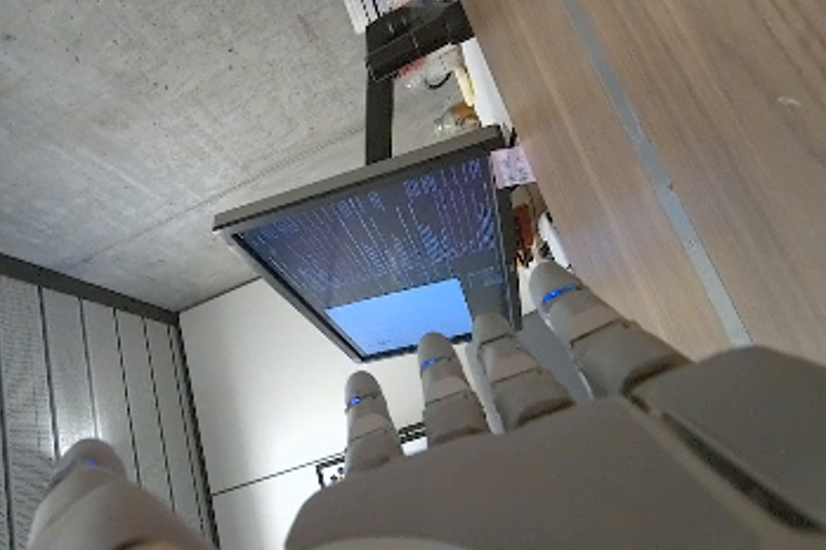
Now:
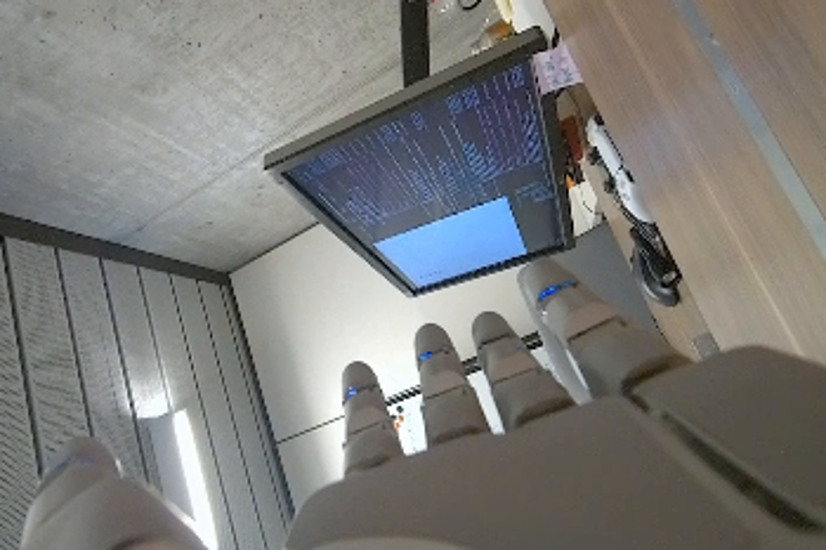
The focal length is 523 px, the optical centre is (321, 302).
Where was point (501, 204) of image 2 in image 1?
[453, 284]
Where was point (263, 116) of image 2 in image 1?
[225, 163]
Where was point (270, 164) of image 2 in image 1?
[220, 224]
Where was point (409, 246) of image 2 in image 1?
[360, 315]
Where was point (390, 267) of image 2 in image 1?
[340, 334]
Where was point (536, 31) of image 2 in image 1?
[496, 129]
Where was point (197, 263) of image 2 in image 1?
[144, 299]
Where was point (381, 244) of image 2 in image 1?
[332, 310]
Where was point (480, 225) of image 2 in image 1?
[431, 301]
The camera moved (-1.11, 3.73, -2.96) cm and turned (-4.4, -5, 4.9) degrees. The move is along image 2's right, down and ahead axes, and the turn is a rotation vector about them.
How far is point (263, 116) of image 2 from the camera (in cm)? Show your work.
Same point in image 1: (225, 163)
Lens distortion: small, but non-square pixels can throw off triangulation
Estimated depth ≈ 177.2 cm
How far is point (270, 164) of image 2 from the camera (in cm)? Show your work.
Same point in image 1: (220, 224)
Lens distortion: small, but non-square pixels can throw off triangulation
Estimated depth ≈ 71.8 cm
